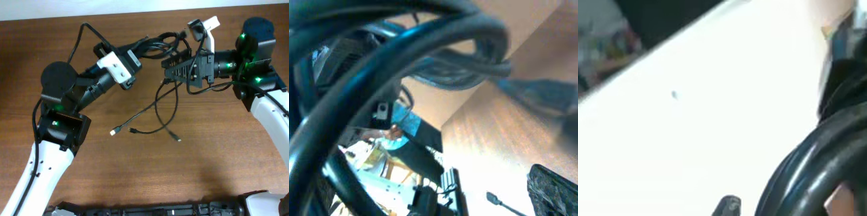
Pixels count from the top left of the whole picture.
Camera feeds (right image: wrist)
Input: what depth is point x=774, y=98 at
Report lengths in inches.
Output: 28.0 in
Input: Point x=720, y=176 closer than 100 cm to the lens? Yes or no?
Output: yes
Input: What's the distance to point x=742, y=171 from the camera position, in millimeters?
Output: 660 mm
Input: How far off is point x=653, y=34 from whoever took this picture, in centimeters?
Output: 64.2 cm
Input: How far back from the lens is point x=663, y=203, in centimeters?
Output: 57.7 cm
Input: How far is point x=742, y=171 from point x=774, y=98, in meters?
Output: 0.134 m
